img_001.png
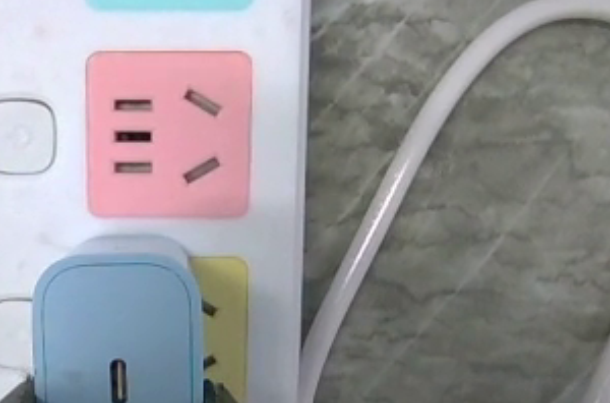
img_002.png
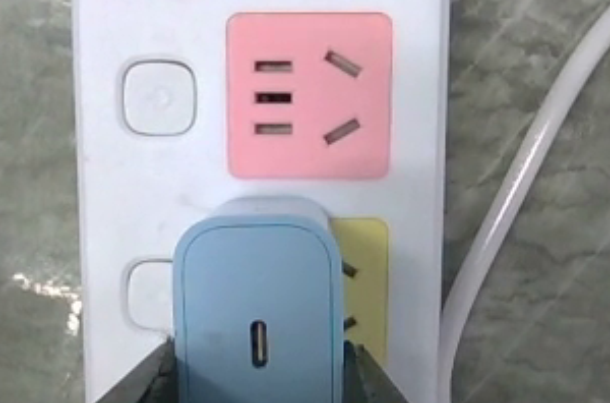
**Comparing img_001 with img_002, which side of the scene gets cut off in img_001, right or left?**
Left

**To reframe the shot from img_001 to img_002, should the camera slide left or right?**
Left

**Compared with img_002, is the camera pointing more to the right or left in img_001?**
Right

